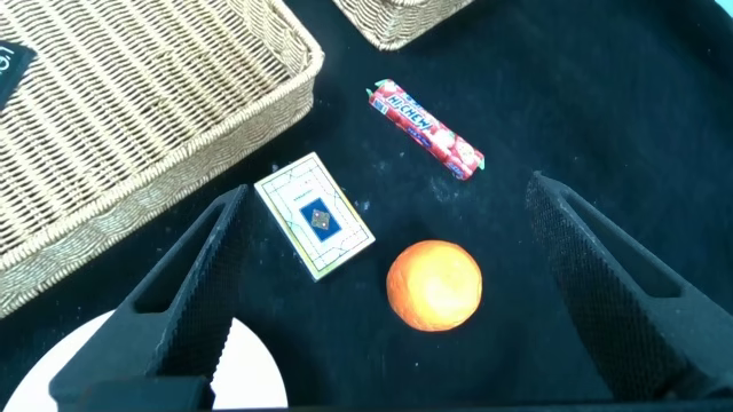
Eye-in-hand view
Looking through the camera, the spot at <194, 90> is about 13 inches away.
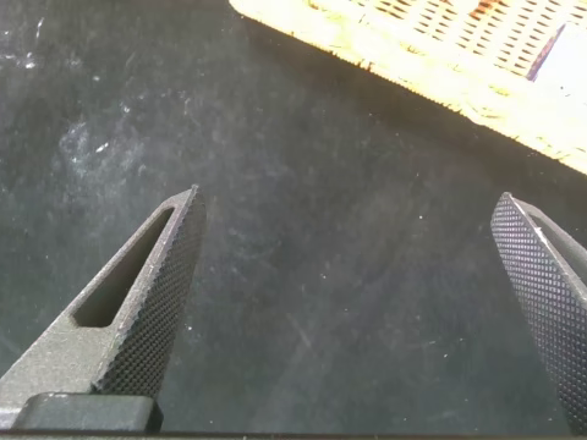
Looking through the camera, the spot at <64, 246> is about 13 inches away.
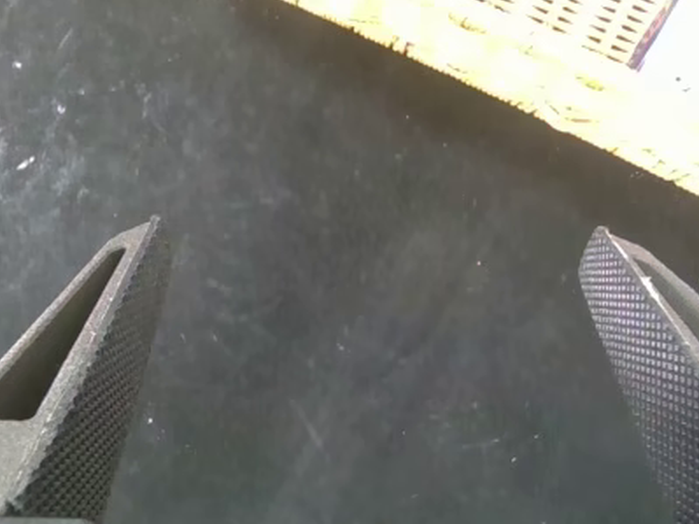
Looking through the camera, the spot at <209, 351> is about 11 inches away.
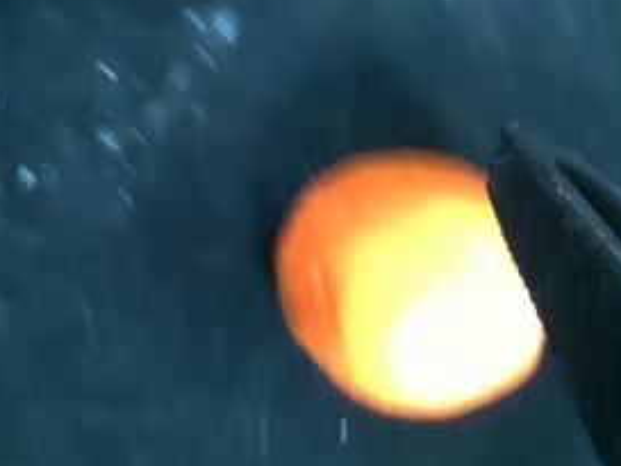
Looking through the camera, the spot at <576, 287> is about 4 inches away.
